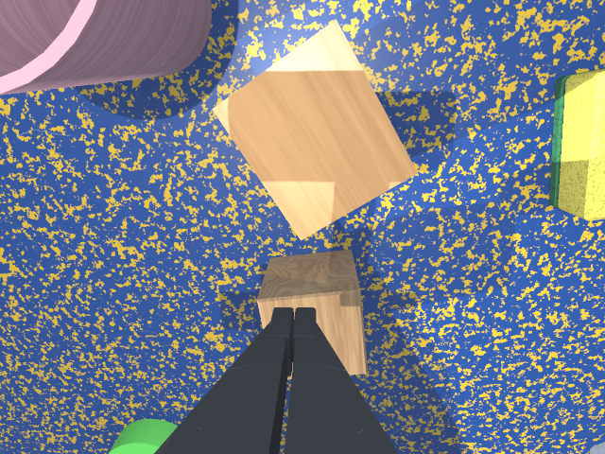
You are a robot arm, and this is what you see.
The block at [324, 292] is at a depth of 15.3 centimetres.
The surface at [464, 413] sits 23.3 centimetres from the camera.
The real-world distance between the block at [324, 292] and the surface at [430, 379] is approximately 12.6 centimetres.
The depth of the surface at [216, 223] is 19.4 centimetres.
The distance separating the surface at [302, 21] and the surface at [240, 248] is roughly 12.2 centimetres.
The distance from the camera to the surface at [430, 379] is 22.4 centimetres.
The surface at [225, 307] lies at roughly 21.3 centimetres from the camera.
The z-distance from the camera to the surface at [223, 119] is 11.3 centimetres.
